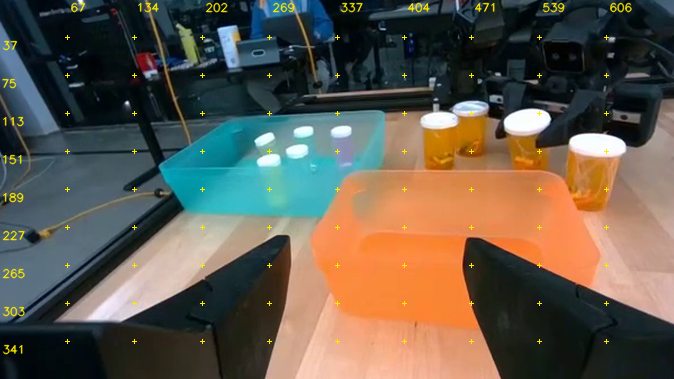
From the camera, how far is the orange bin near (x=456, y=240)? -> 36.0 centimetres
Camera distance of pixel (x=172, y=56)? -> 246.2 centimetres
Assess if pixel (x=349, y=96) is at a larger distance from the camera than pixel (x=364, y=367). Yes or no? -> Yes
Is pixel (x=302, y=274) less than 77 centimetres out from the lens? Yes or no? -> Yes
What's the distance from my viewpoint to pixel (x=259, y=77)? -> 208.4 centimetres
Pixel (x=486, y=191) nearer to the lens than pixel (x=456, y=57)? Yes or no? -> Yes
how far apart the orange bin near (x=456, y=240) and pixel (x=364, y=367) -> 16.5 centimetres
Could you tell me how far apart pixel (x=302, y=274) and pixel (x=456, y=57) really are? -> 47.8 centimetres
